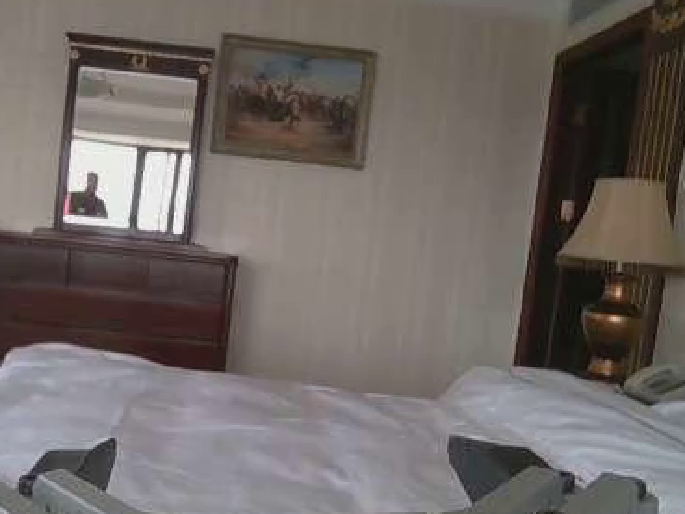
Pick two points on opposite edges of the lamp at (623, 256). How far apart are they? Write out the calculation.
Physical size ≈ 59.0 cm
Edge pixels: (584, 333), (662, 181)
Size in the image = √((662 − 584)² + (333 − 181)²) = 171 px
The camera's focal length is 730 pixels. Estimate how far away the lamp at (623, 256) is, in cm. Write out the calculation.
Distance = focal length × physical size / size in the image = 730 × 59.0 / 171 = 251.9 cm
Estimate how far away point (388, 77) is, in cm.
380.6
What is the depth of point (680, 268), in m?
2.469
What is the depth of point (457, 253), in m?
3.886
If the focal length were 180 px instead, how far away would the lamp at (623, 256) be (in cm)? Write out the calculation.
Distance = focal length × physical size / size in the image = 180 × 59.0 / 171 = 62.1 cm
